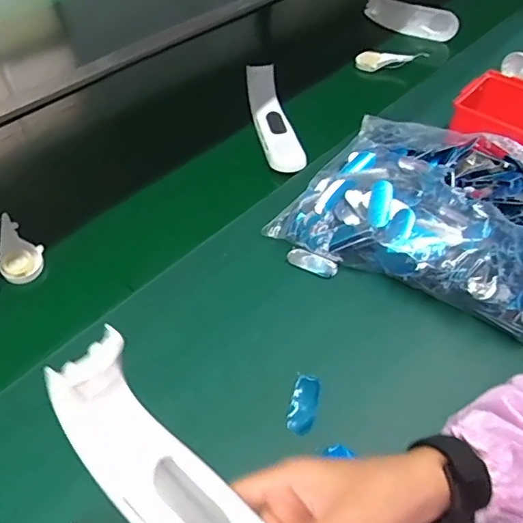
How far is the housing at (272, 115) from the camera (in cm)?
73.1
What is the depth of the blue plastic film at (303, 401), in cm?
47.5
